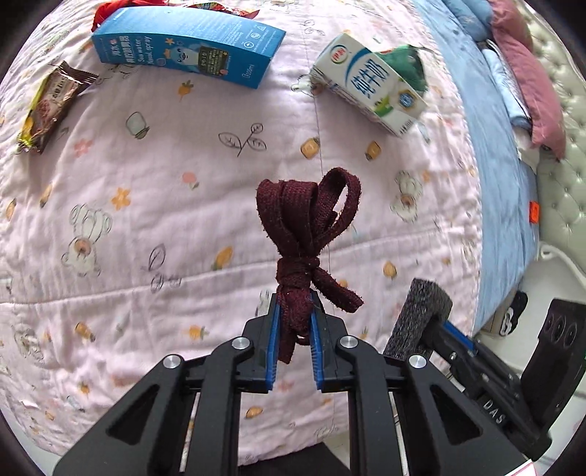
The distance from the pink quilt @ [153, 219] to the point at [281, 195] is 10.9 centimetres.
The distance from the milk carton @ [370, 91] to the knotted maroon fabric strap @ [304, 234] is 15.8 centimetres.
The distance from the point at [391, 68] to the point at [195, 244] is 23.6 centimetres.
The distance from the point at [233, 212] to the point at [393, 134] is 16.9 centimetres.
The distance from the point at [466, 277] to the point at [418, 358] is 34.7 centimetres.
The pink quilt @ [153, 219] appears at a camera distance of 14.6 centimetres.
